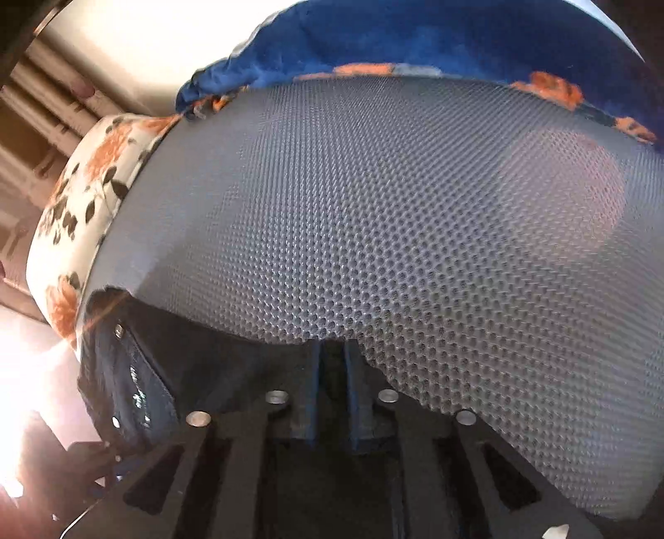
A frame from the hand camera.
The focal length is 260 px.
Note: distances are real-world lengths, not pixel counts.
<question>What's the straight distance from pixel (252, 347) over to pixel (151, 111)?</question>
<answer>0.922 metres.</answer>
<question>How far is pixel (252, 347) from me, looking through this camera?</question>
<answer>0.143 metres.</answer>
<question>delta depth pixel (151, 111) vs pixel (305, 106)?</question>
<answer>0.329 metres.</answer>
